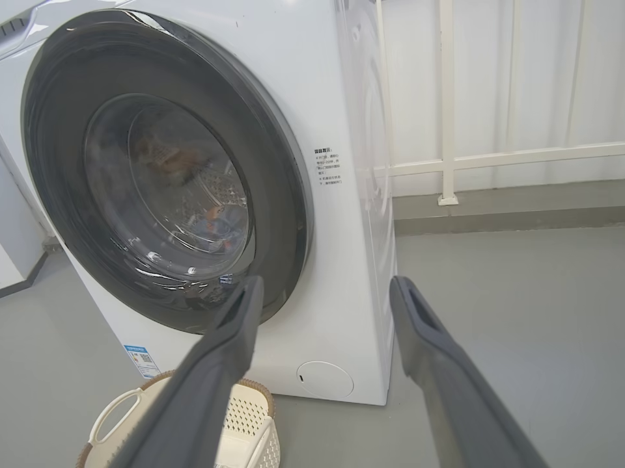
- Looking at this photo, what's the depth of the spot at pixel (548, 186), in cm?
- 107.0 cm
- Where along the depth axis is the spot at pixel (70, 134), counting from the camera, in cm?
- 45.0 cm
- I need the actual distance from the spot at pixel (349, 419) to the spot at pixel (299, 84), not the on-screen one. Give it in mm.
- 538 mm
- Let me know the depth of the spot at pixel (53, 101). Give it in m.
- 0.415 m
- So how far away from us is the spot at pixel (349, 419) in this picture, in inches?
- 21.7 in
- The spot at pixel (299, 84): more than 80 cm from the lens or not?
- no
